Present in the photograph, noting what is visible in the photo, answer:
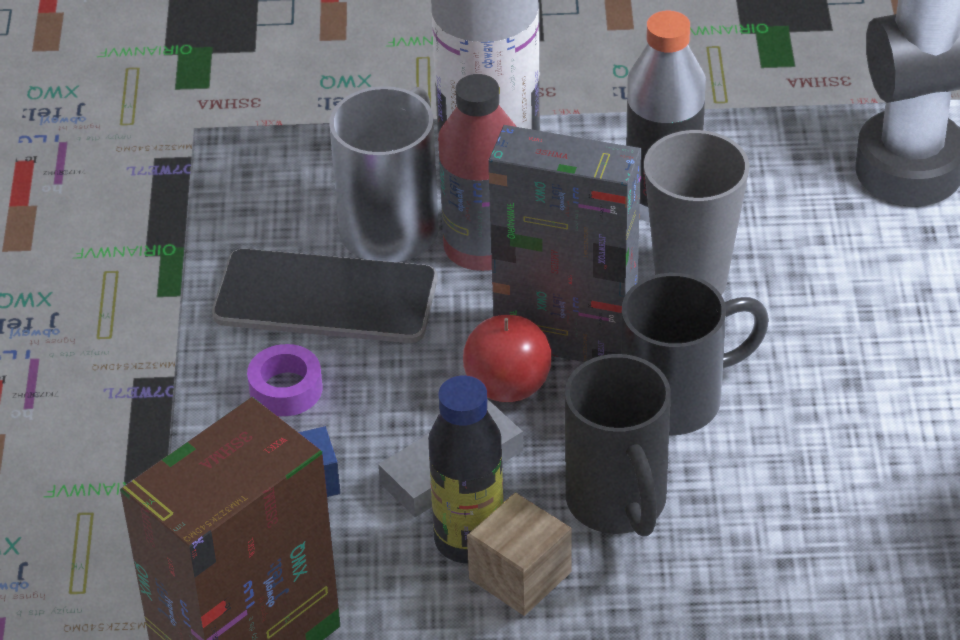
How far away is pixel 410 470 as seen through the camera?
5.563 feet

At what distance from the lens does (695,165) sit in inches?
70.89

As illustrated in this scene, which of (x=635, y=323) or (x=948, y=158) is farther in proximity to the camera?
(x=948, y=158)

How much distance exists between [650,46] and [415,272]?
0.23 meters

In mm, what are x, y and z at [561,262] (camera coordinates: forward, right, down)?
(1723, 55, -39)

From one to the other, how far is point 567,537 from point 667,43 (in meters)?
0.37

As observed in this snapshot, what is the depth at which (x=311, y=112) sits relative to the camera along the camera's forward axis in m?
3.39

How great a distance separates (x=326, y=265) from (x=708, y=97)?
1.61 m

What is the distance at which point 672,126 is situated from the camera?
1814 mm

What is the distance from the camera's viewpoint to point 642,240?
1871mm

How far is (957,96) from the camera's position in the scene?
3379mm

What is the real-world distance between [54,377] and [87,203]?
304 millimetres

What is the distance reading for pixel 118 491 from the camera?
293.7cm

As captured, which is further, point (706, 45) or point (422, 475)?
point (706, 45)

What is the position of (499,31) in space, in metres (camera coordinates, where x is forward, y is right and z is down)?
(1.794, 0.014, -0.201)

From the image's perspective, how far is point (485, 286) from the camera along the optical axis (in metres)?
1.84

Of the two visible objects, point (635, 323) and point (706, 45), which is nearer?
point (635, 323)
